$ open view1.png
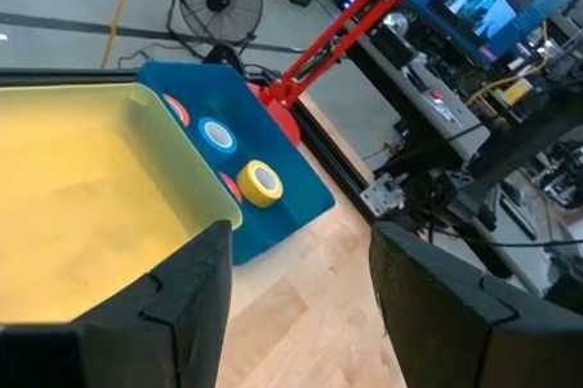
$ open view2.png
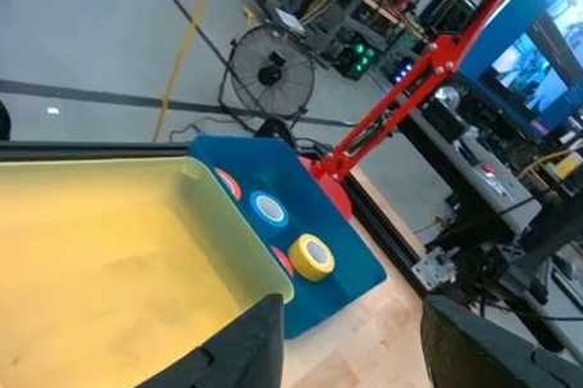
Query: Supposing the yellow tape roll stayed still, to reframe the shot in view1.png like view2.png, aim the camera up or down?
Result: Up
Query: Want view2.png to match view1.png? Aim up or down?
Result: Down
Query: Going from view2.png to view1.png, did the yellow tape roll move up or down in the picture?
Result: Up
